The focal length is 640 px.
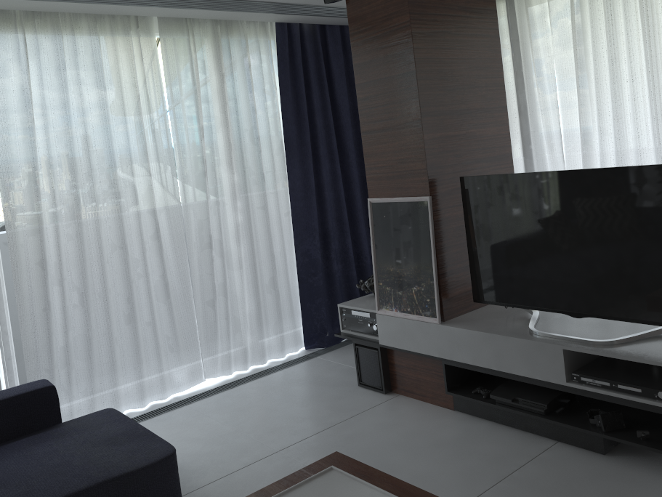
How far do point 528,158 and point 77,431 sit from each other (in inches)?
136

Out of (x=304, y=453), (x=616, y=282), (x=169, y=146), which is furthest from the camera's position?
(x=169, y=146)

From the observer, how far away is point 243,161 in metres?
4.69

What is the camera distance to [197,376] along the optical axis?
4544 millimetres

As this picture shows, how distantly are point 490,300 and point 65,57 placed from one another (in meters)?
2.94

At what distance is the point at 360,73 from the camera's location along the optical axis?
375 cm

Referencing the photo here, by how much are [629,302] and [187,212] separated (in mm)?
2813

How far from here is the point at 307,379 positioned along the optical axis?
4470 millimetres

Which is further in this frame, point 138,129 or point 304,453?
point 138,129

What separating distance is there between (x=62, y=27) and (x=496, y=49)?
8.84 ft

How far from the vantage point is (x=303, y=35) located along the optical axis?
16.3ft

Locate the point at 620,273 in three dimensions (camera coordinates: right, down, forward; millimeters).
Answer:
(1303, 110, 2928)

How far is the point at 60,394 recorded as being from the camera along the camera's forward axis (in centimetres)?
399

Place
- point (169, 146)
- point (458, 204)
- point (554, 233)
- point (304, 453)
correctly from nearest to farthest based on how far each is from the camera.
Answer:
point (554, 233)
point (304, 453)
point (458, 204)
point (169, 146)

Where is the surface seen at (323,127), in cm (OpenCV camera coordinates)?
(-6, -98, 514)

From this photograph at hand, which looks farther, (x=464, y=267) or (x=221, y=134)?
(x=221, y=134)

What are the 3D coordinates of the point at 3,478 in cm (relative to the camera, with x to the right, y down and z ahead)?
(-135, 94, 274)

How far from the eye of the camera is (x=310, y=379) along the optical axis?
4.46 m

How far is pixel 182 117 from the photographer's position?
436cm

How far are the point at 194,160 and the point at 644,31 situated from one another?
9.97 feet

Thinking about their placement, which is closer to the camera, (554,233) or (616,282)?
(616,282)

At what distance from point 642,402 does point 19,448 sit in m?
2.76

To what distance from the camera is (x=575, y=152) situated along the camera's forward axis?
4435 millimetres
